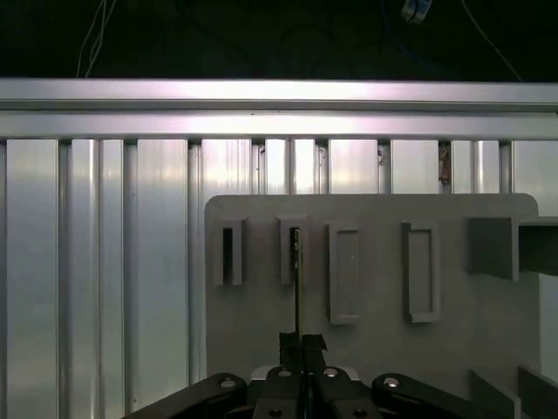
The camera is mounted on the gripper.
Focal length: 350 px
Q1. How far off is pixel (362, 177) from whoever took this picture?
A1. 0.218 meters from the camera.

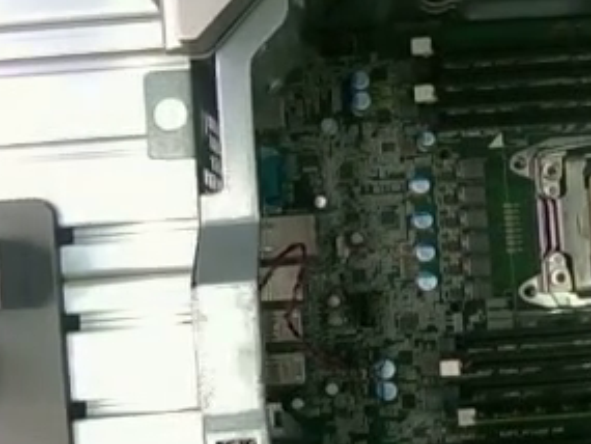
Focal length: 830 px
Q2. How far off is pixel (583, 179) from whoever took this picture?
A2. 0.347 meters from the camera.

